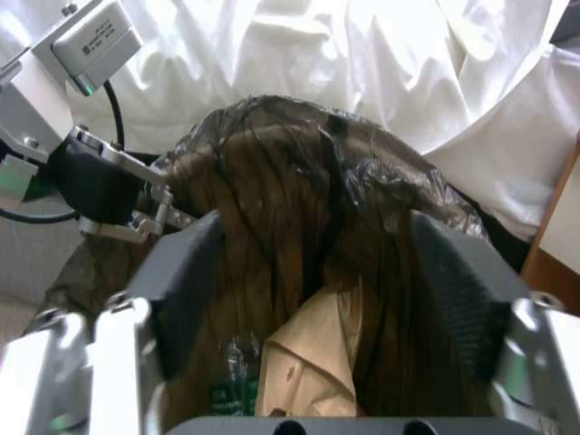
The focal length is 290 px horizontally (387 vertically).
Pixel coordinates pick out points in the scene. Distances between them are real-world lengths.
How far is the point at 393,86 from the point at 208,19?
0.752 feet

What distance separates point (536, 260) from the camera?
0.517 meters

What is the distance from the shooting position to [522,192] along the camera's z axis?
48.2 centimetres

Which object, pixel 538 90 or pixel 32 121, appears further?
pixel 538 90

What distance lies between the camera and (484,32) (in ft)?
1.072

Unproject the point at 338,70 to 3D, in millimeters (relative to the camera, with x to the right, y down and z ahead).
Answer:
(59, -134, 362)

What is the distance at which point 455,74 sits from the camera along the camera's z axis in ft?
1.133

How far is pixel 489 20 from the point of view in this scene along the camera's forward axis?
0.323 m

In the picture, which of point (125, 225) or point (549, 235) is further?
point (549, 235)

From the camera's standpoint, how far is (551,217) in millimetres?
488

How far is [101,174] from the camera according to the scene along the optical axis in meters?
0.196

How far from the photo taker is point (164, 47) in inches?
13.94

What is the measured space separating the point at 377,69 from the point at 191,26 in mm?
225

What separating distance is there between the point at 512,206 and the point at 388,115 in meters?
0.282

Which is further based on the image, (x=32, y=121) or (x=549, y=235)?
(x=549, y=235)

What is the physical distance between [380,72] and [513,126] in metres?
0.255

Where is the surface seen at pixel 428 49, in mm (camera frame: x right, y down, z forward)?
(162, -145, 342)
